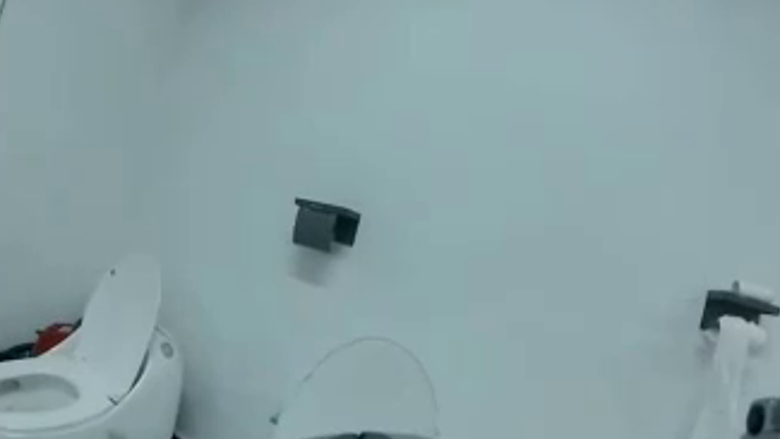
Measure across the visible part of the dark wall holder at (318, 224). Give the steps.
True size ≈ 17.5 cm
Opposite edges: (296, 222), (355, 233)
Apparent size = √((355 − 296)² + (233 − 222)²) = 60 px
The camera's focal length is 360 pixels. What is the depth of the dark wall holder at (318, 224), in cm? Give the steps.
Depth = focal length × true size / apparent size = 360 × 17.5 / 60 = 105.0 cm
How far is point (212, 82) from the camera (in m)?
1.352
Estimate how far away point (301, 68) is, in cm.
117.6
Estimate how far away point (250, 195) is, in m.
1.214
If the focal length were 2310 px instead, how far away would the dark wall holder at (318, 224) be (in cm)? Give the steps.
Depth = focal length × true size / apparent size = 2310 × 17.5 / 60 = 673.8 cm
